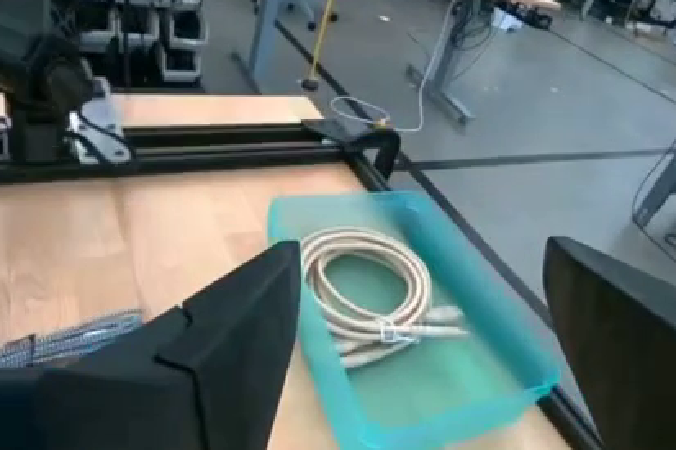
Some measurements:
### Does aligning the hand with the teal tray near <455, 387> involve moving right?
Yes.

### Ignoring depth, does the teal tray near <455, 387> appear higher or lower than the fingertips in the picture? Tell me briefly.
In the picture, the teal tray near <455, 387> appears lower than the fingertips.

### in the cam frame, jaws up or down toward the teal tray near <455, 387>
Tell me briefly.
In the gripper's camera frame, the direction toward the teal tray near <455, 387> is down.

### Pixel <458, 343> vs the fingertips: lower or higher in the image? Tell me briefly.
In the image, pixel <458, 343> appears lower than the fingertips.

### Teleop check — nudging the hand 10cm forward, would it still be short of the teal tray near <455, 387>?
Yes.

